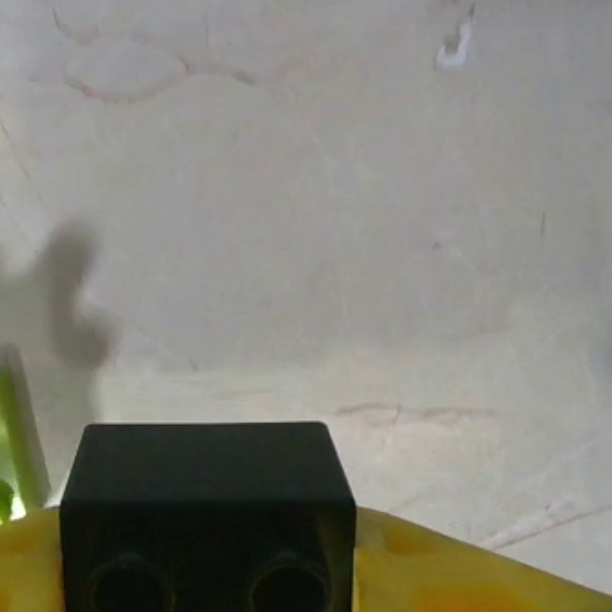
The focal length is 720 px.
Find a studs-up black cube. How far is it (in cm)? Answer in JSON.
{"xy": [206, 534], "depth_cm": 7.8}
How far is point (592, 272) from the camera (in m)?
0.140
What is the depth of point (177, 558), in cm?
7.8
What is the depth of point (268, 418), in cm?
14.1
